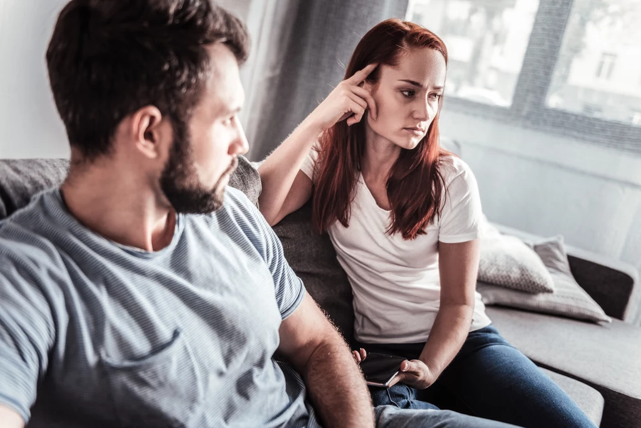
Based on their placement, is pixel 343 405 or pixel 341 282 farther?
pixel 341 282

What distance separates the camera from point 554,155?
3082mm

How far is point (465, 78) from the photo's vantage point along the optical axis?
336 centimetres

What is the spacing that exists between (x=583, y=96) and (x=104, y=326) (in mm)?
2958

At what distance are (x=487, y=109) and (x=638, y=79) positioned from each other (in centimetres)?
77

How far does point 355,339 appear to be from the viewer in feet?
5.14

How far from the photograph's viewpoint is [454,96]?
3355mm

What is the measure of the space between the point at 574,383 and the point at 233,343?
4.02 ft

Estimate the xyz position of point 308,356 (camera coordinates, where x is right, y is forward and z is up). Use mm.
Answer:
(-24, 1148, -291)

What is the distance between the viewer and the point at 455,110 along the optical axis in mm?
3350

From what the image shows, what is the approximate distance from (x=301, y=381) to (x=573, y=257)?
71.1 inches

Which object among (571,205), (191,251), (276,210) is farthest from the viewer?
(571,205)

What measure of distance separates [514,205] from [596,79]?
0.80 meters

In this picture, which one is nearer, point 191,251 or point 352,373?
point 191,251

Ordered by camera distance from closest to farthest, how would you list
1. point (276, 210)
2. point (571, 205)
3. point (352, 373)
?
1. point (352, 373)
2. point (276, 210)
3. point (571, 205)

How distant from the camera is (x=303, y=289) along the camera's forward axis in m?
1.15

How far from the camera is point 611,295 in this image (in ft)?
7.84

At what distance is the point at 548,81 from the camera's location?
3088 mm

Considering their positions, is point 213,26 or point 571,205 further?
point 571,205

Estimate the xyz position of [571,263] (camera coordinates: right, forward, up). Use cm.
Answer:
(112, 250, -22)

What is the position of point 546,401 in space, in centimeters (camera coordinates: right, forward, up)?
(52, 128, -43)

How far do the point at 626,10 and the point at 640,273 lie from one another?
4.44 ft

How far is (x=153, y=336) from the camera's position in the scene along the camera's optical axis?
0.81 m
